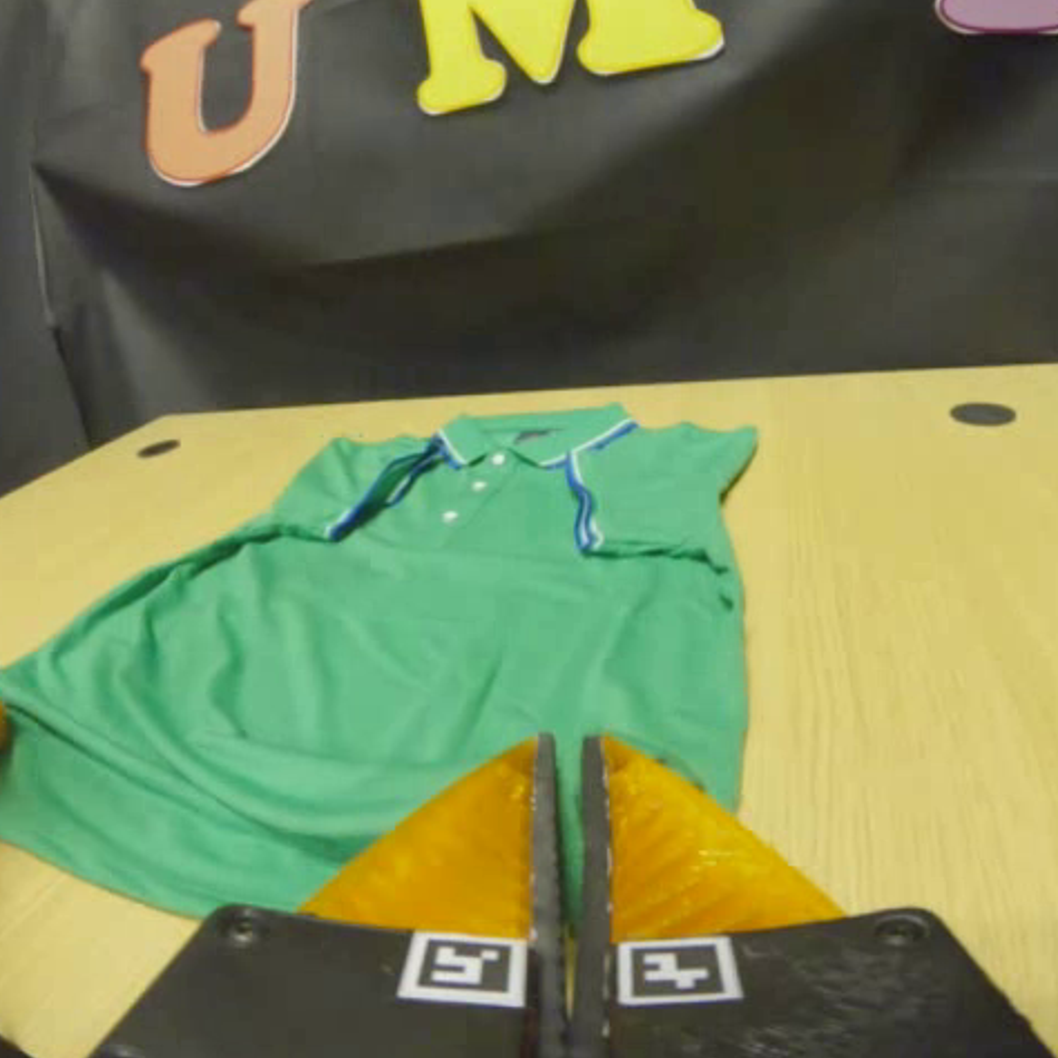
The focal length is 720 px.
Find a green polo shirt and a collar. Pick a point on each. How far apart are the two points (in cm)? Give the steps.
Green polo shirt: pixel (469, 601), depth ≈ 37.6 cm
Collar: pixel (579, 427), depth ≈ 58.9 cm
Offset in the image plane ≈ 12.5 cm
Depth offset = 58.9 − 37.6 = 21.3 cm
Straight-line distance = √(offset in the image plane² + depth offset²) = √(12.5² + 21.3²) = 24.7 cm
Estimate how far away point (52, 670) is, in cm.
30.7
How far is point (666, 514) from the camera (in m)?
0.424
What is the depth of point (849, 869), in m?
0.182
